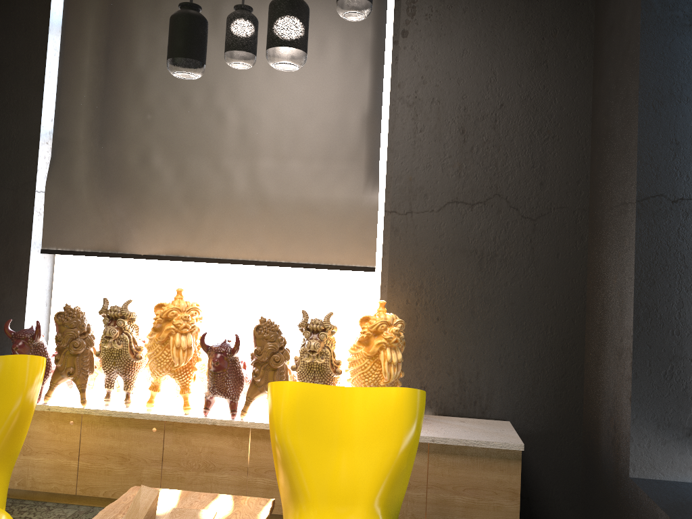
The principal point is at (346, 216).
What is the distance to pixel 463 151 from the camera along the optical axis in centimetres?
345

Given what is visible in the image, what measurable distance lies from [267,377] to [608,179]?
2012mm

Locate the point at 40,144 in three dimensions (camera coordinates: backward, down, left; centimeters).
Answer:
(-394, -47, 201)

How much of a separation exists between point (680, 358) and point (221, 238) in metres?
2.57

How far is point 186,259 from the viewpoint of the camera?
3.79 metres

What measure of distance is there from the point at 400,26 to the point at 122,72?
1.82 meters

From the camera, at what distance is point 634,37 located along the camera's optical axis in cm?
279

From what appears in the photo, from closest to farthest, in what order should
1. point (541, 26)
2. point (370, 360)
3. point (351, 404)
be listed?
point (351, 404) → point (370, 360) → point (541, 26)

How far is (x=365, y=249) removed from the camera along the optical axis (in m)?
3.68

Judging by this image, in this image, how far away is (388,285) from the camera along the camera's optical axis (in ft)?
11.3

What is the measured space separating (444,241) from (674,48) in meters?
1.48

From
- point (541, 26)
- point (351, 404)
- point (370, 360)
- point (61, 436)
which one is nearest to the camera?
point (351, 404)

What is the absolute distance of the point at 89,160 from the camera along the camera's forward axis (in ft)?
12.8

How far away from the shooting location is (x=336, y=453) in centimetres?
234

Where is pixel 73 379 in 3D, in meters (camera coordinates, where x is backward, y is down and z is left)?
(-3.15, 0.86, 1.44)

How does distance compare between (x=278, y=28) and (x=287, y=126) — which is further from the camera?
(x=287, y=126)

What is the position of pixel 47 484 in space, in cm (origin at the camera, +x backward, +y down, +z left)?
(-315, 142, 157)

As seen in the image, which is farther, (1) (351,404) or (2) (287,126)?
(2) (287,126)

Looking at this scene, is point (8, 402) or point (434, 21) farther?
point (434, 21)

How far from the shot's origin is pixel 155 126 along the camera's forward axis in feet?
12.6

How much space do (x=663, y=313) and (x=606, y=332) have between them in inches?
15.4

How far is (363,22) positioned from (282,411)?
2.48 meters

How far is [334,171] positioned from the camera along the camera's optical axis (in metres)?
3.74
